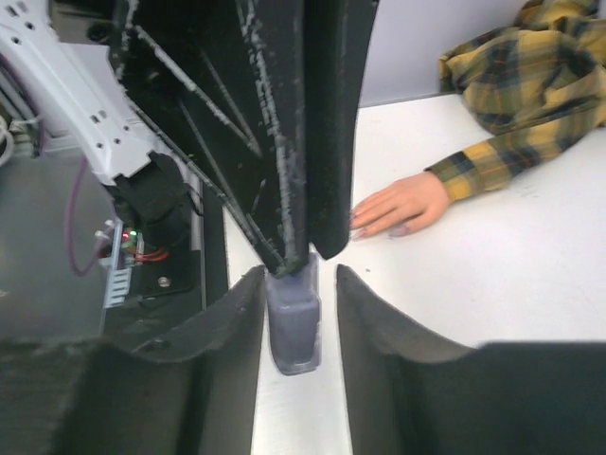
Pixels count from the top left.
(1) Where along the depth axis is the surface at 454,282, counting from the camera?
Solution: approx. 48.6 centimeters
(2) Does the surface at 165,83 sit beyond the 18 centimeters mark from the camera? Answer yes or no.
Solution: no
(3) closest to cam between the surface at 37,208 and the surface at 378,280?
Solution: the surface at 378,280
(4) What's the camera's distance to the surface at 153,297?
Solution: approx. 48.5 centimeters
(5) the camera and the surface at 68,265 more than 20 centimeters apart? Answer yes or no.
Solution: yes
(6) Report the point-to-point distance between the surface at 68,265 and the surface at 378,280.
Solution: approx. 44.0 centimeters
(7) Camera distance of the surface at 310,426?
Solution: approx. 39.3 centimeters
